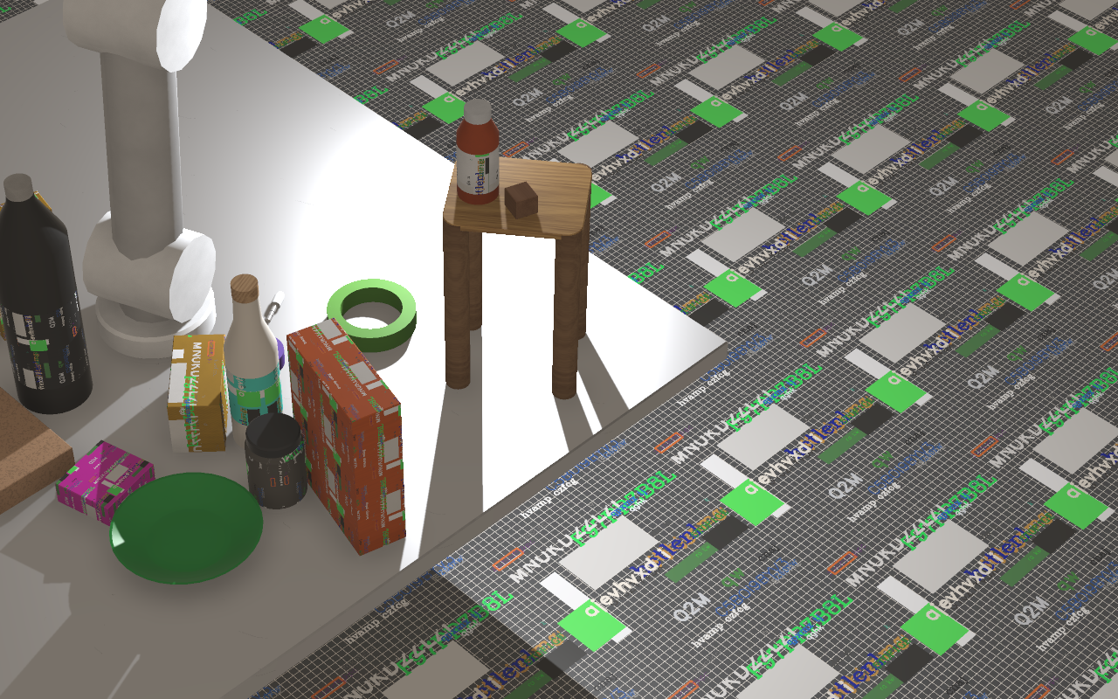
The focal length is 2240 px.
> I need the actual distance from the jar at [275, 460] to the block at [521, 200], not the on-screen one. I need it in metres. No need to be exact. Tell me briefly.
Looks like 0.4 m.
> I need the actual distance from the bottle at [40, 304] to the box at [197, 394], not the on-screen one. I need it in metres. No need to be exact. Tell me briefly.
Looks like 0.2 m.
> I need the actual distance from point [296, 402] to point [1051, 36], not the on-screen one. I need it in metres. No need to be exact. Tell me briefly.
Looks like 2.4 m.
